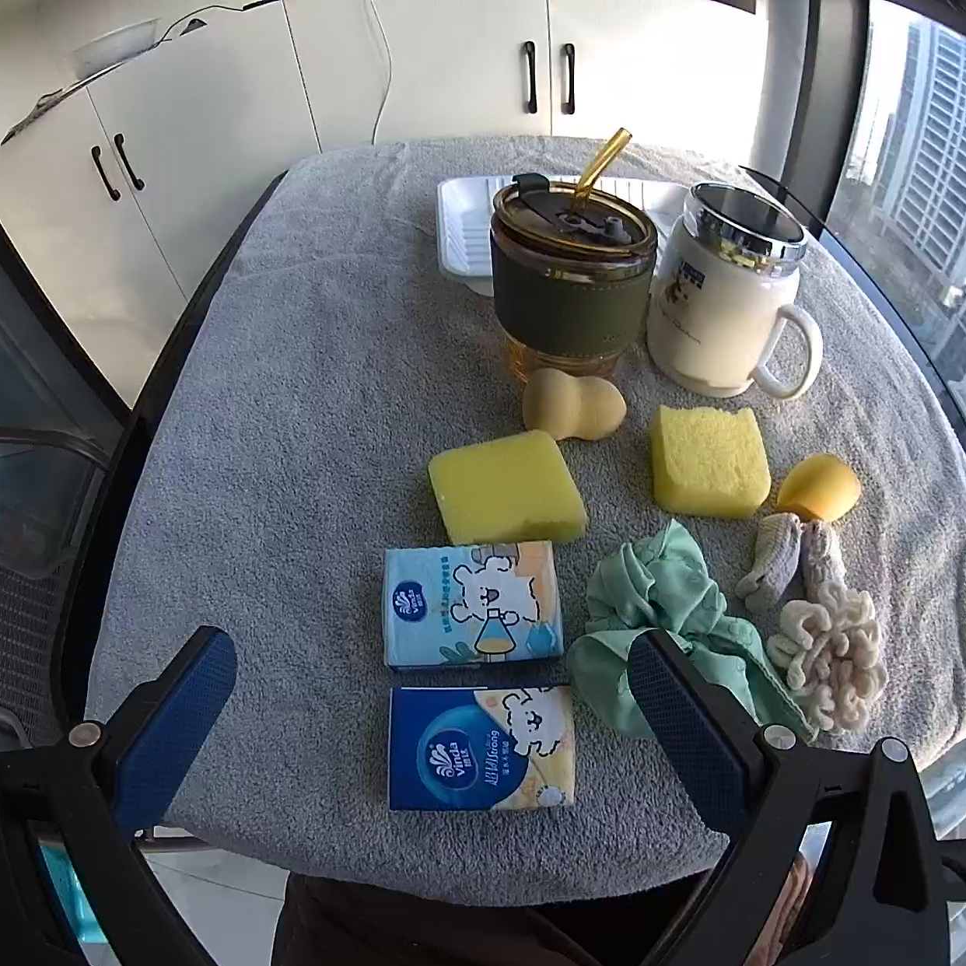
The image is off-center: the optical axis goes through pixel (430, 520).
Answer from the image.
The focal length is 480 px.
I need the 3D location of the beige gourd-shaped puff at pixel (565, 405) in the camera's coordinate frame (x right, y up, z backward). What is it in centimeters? (7.0, 4.7, -23.5)
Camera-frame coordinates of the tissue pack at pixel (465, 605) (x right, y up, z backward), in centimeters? (1.6, -4.4, -19.5)
